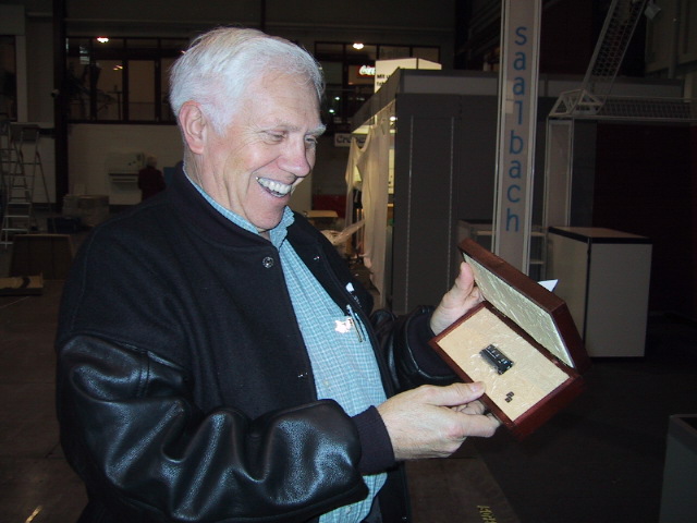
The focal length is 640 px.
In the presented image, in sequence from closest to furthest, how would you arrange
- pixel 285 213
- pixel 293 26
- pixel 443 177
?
1. pixel 285 213
2. pixel 443 177
3. pixel 293 26

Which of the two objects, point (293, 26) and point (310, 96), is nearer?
point (310, 96)

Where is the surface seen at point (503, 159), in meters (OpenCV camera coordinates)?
(0.73, -0.48, 2.99)

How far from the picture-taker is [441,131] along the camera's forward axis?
583cm

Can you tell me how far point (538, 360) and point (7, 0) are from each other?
16556 mm

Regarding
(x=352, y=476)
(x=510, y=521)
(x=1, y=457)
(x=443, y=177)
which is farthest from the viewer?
(x=443, y=177)

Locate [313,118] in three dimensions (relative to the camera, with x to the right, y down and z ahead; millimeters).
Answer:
(-63, -256, 1137)

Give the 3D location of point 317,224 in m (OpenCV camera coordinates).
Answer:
(-0.46, -0.54, 9.41)

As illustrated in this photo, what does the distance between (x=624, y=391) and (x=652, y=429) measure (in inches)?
25.0

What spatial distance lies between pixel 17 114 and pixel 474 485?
14776mm

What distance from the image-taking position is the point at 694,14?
6.50 metres

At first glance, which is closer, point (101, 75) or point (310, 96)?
point (310, 96)

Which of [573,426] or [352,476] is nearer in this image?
[352,476]

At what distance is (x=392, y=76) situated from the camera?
6113 millimetres

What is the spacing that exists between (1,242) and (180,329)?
1025 centimetres

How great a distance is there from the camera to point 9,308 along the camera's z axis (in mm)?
6215

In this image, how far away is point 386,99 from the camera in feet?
21.3

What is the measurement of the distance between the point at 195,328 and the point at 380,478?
52 centimetres

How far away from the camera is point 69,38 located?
14.7 m

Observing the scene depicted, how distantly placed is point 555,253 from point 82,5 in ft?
43.7

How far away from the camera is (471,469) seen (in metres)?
3.07

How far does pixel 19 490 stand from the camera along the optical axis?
9.22 ft

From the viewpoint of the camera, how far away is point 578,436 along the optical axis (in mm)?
3420
